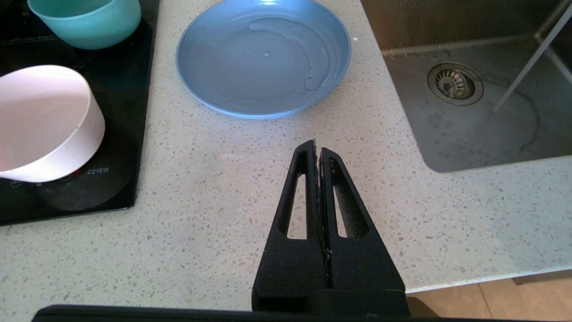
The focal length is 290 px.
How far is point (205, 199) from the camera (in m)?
0.289
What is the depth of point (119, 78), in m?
0.368
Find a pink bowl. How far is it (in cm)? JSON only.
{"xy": [45, 120], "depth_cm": 32.4}
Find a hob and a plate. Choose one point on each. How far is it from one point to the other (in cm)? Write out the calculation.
Hob: pixel (66, 197), depth ≈ 29.4 cm
Plate: pixel (264, 58), depth ≈ 37.0 cm
Difference in the image plane ≈ 25.8 cm
Depth difference = 37.0 - 29.4 = 7.6 cm
Straight-line distance = √(difference in the image plane² + depth difference²) = √(25.8² + 7.6²) = 26.9 cm
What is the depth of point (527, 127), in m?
0.572
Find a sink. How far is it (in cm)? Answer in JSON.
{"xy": [469, 124], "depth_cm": 57.9}
